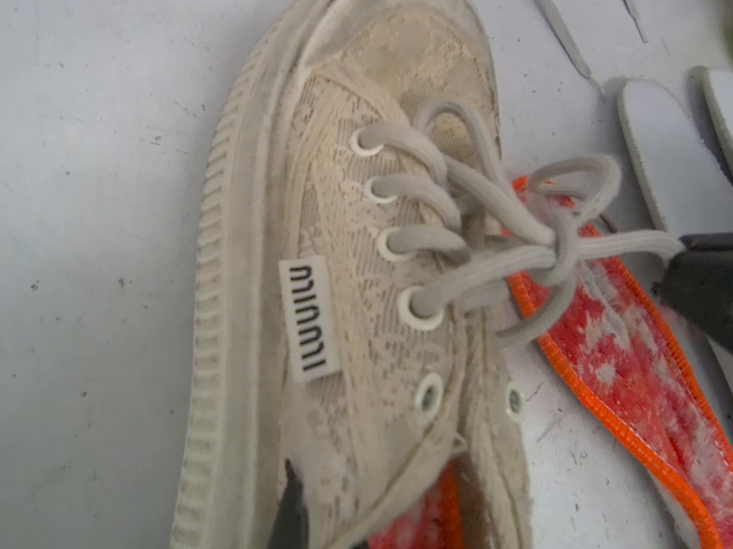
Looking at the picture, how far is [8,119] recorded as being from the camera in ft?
0.419

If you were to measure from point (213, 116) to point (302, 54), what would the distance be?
0.054m

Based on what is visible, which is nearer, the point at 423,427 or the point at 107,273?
the point at 423,427

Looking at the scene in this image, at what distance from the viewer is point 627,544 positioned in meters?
0.229

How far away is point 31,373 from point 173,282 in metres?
0.046

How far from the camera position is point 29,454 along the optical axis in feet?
0.394

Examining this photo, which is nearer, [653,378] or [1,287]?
[1,287]

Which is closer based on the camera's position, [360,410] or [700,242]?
[360,410]

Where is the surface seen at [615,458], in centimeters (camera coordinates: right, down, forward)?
(10.8, 7.6, 23.5)

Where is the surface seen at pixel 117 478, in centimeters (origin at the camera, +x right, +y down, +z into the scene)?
(-7.1, 5.4, 13.0)

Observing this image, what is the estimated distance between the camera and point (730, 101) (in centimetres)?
33.6

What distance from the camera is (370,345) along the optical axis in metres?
0.093

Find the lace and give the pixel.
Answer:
(625, 245)

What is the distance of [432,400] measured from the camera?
0.094 metres

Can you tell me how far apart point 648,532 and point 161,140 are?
0.844ft

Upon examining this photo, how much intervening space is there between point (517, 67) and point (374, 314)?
0.683 feet

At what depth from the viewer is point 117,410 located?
0.435 feet

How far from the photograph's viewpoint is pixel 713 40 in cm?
37.5
